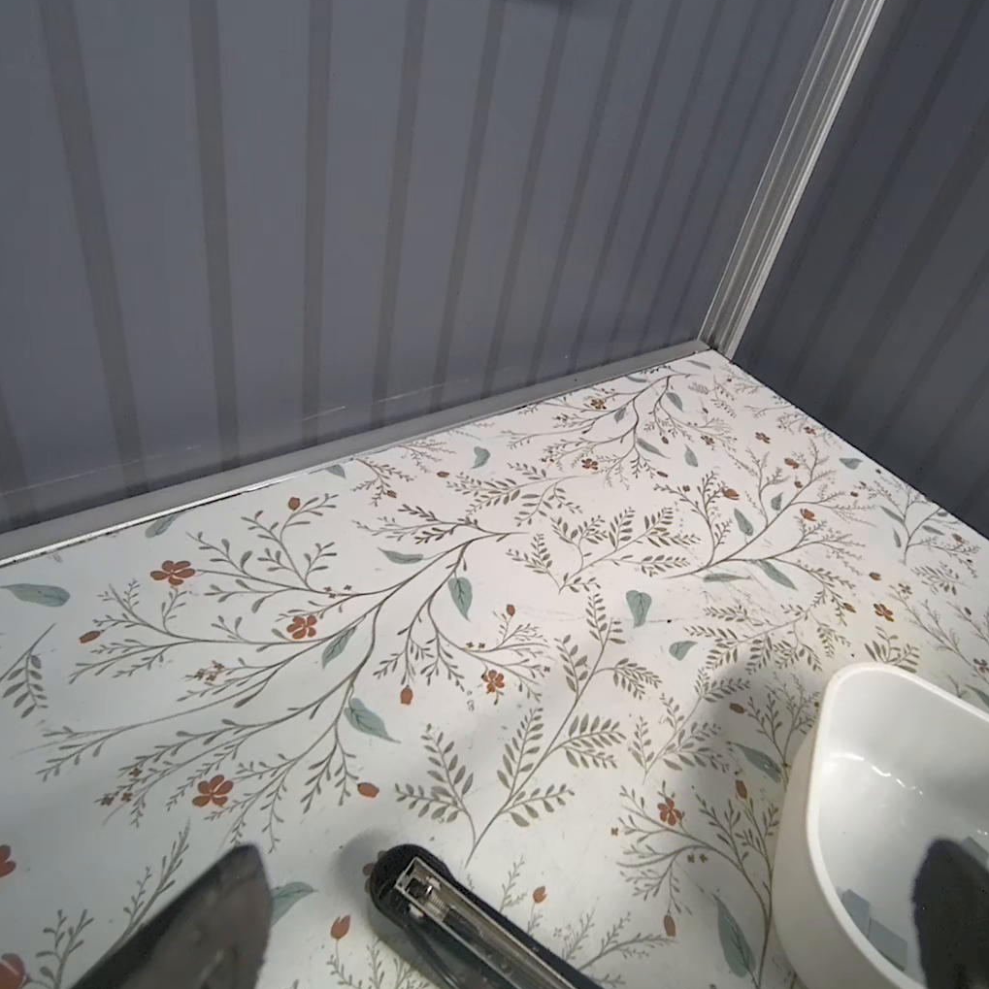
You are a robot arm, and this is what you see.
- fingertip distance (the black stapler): 18.9 cm
